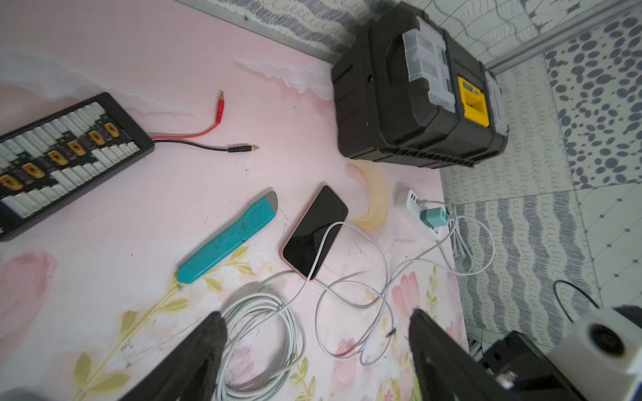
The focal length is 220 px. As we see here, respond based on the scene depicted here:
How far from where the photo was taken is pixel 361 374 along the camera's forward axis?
40.5cm

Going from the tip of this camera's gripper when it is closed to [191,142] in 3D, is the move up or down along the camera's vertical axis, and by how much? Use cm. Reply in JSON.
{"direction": "up", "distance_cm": 11.5}

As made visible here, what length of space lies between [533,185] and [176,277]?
802 millimetres

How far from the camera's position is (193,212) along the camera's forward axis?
0.945 ft

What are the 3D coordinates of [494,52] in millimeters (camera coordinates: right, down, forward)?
(465, -348, 587)

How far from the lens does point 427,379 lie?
0.081 metres

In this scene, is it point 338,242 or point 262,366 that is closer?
point 262,366

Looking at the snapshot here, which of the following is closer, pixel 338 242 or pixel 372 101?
pixel 372 101

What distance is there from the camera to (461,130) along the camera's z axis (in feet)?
1.276

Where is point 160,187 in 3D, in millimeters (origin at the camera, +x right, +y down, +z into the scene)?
(-188, -8, 271)

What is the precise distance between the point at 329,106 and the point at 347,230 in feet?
0.779

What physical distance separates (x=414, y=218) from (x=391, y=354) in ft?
0.899

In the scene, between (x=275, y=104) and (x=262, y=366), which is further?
(x=275, y=104)

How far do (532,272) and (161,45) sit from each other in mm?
905

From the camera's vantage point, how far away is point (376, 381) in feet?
1.386

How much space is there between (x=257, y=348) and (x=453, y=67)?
518 millimetres

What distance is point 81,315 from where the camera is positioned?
21.8 centimetres

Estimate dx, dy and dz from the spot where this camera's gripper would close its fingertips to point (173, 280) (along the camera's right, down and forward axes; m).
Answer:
(-0.169, 0.044, 0.170)

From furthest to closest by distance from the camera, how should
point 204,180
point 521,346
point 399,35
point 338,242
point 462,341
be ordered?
point 462,341 → point 338,242 → point 399,35 → point 204,180 → point 521,346

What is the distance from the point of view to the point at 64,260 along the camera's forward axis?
0.217 meters

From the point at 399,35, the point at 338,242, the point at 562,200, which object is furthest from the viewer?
the point at 562,200

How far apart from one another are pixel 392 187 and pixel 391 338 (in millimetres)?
303

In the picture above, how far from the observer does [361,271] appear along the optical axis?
0.442 metres

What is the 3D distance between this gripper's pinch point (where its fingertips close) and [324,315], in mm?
317

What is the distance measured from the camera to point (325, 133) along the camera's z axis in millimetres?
440

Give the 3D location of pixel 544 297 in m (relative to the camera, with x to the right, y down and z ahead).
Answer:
(0.582, 0.246, 0.575)

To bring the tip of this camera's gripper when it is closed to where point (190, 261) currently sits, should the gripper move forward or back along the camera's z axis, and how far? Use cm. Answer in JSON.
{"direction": "forward", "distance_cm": 17.6}
